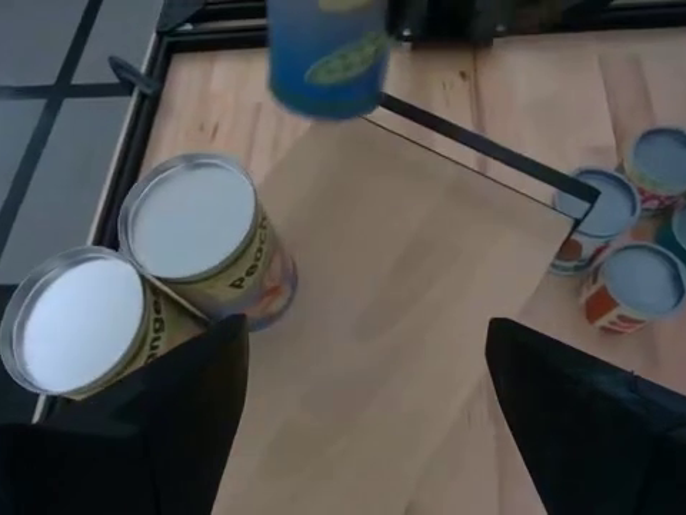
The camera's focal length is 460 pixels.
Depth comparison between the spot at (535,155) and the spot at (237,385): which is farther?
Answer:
the spot at (535,155)
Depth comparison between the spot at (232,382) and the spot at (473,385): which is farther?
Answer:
the spot at (473,385)
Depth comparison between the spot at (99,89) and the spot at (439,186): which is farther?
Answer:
the spot at (99,89)
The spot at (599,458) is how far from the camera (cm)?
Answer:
7.1 centimeters
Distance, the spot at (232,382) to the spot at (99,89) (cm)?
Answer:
205.8 centimeters
